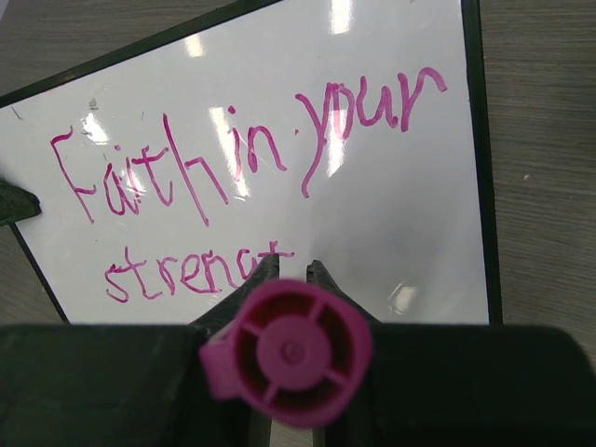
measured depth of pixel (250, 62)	15.4 cm
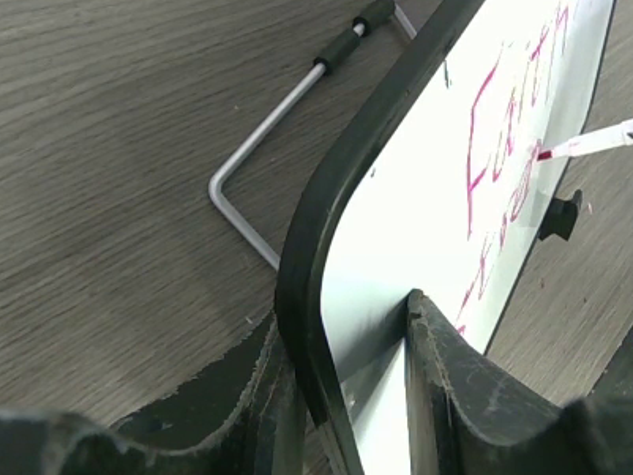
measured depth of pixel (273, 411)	8.7 cm
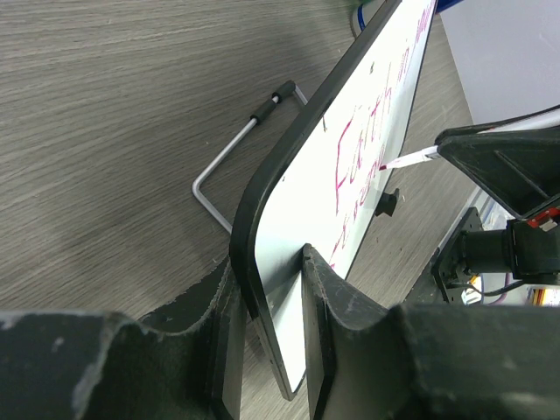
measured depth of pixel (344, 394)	6.1 cm
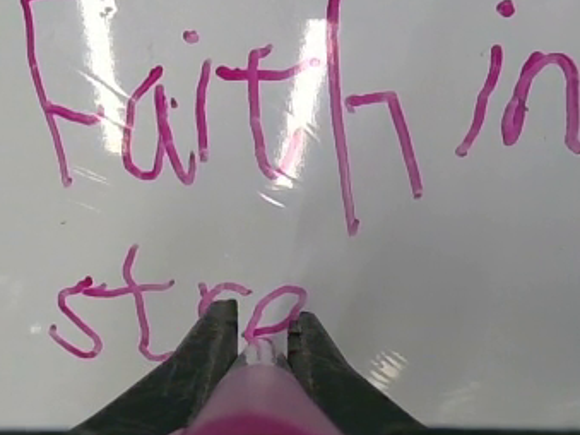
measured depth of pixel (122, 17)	17.0 cm
